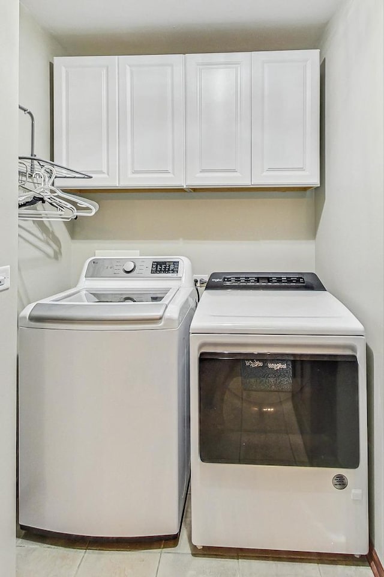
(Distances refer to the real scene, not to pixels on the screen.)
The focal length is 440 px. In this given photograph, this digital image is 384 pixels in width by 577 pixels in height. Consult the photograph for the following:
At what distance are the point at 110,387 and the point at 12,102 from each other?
42.4 inches

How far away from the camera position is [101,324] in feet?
5.72

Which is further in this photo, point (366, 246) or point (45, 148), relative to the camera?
point (45, 148)

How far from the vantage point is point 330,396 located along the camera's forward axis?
1691mm

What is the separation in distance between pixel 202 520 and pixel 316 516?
1.46 feet

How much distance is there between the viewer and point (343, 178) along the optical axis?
206 centimetres

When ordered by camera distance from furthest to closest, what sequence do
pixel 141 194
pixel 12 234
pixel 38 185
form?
1. pixel 141 194
2. pixel 38 185
3. pixel 12 234

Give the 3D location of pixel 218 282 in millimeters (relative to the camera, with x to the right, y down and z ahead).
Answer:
(144, -32, 2451)

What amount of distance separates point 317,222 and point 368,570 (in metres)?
1.73

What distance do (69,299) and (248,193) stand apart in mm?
1251

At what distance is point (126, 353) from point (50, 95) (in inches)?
63.8

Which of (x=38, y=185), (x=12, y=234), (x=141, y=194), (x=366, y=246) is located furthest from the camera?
(x=141, y=194)

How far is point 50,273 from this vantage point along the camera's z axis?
2.45 metres

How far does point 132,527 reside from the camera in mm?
1791

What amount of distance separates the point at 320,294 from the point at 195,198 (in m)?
0.98

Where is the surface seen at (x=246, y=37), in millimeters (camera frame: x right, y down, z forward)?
(299, -1378, 2438)

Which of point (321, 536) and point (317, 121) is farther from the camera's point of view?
point (317, 121)

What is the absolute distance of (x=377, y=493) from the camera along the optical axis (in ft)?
5.47

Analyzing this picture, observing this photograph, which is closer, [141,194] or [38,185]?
[38,185]

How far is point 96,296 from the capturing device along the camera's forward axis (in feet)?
7.79

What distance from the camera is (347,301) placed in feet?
6.67

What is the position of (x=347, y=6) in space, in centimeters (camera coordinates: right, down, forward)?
(69, -125, 197)

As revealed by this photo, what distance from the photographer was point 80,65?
238cm
